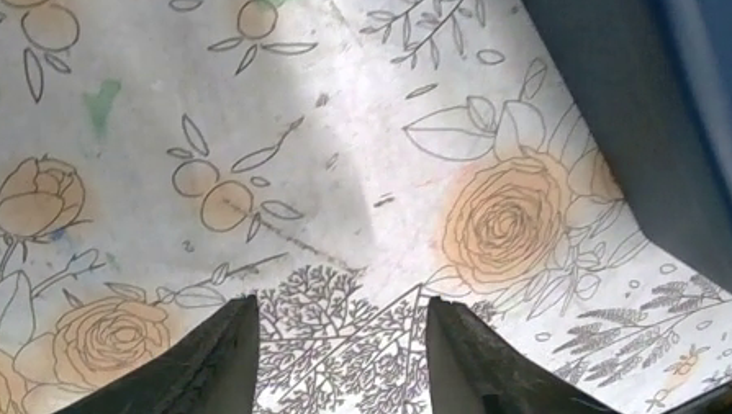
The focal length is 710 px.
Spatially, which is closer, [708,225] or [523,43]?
[708,225]

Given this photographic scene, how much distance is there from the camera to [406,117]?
0.550 feet

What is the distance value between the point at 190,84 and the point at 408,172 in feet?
0.189

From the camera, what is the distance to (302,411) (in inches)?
7.64

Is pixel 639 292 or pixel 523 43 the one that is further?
pixel 639 292

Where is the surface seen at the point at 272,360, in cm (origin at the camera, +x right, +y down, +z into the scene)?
(-2.5, 4.0, 18.3)

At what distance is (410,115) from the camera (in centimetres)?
16.8

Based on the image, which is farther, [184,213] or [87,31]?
[184,213]

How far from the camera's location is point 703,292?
240 millimetres

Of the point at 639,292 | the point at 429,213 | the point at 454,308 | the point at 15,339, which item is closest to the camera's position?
the point at 454,308

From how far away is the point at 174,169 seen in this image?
0.152 meters

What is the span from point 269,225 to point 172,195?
0.024m

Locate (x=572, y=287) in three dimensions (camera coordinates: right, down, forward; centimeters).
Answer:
(6.3, 2.5, 21.4)

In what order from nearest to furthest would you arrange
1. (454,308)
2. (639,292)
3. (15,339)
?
(454,308) → (15,339) → (639,292)

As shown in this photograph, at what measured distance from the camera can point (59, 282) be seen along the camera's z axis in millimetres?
152

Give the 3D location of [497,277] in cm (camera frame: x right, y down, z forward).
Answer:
(3.7, 2.0, 20.1)

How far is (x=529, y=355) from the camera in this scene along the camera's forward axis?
0.722ft

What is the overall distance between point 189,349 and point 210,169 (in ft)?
0.187

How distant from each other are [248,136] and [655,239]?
12.5cm

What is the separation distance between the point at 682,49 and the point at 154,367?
0.093 meters

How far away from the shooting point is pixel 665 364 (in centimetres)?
24.9

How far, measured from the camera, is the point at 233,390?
0.111 meters

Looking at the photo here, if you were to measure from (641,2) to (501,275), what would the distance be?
0.346 ft
